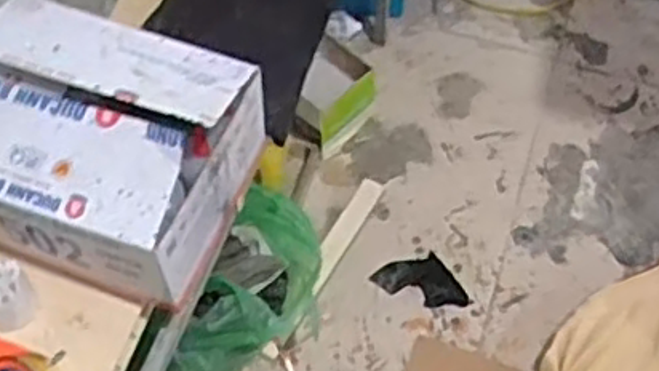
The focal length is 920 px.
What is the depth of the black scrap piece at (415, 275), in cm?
153.4
